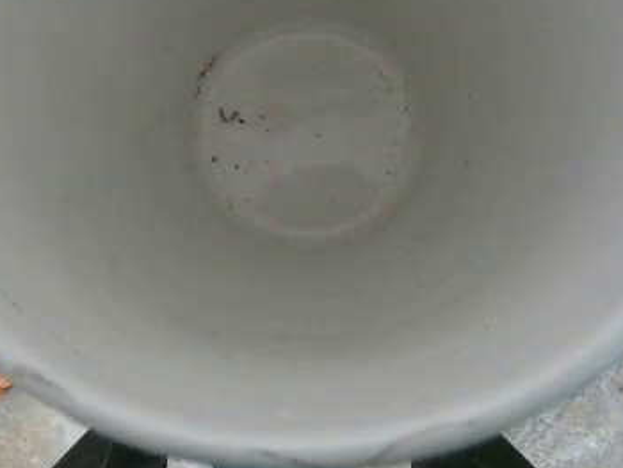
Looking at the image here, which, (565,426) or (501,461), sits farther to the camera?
(565,426)

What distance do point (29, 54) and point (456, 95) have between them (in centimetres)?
7.7

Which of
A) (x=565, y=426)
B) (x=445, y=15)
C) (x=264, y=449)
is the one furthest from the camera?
(x=565, y=426)

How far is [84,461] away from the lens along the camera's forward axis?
71mm

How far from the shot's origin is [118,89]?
10.5cm

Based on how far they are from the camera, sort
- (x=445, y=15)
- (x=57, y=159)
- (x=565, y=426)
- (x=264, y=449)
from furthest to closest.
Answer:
(x=565, y=426)
(x=445, y=15)
(x=57, y=159)
(x=264, y=449)

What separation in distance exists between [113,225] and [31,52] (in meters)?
0.024

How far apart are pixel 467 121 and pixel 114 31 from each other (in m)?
0.062

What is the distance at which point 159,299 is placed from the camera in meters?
0.080

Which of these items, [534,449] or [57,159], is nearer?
[57,159]

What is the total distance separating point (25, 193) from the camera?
7.3 cm

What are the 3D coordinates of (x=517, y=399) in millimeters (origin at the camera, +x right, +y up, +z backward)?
(16, -12, -55)

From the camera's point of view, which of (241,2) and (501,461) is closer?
(501,461)

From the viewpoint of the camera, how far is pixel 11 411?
165mm

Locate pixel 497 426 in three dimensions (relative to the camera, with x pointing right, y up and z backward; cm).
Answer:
(1.4, -1.4, -5.5)

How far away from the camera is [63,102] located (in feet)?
0.287

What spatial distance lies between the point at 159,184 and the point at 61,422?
0.080 metres

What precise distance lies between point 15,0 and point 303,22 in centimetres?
7.7

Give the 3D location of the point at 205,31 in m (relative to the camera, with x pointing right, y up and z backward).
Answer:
(-0.021, 0.039, -0.131)

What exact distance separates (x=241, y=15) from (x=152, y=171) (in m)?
0.042

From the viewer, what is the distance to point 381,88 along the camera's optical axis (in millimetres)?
148

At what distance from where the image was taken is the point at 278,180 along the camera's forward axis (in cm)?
14.8

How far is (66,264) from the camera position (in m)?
0.072
